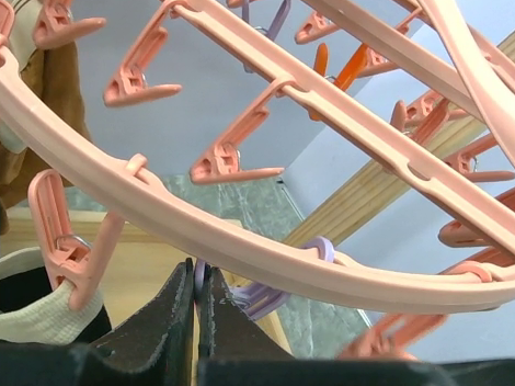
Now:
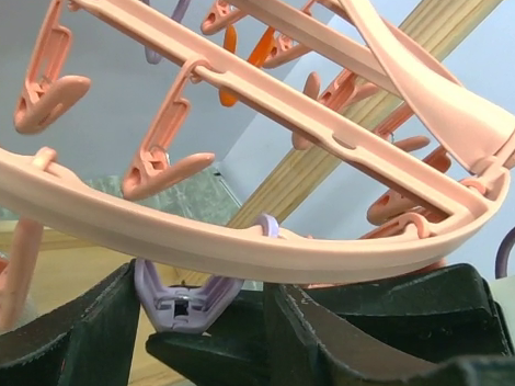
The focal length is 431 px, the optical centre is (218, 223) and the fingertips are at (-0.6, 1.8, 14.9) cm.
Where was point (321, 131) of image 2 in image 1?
[397, 158]
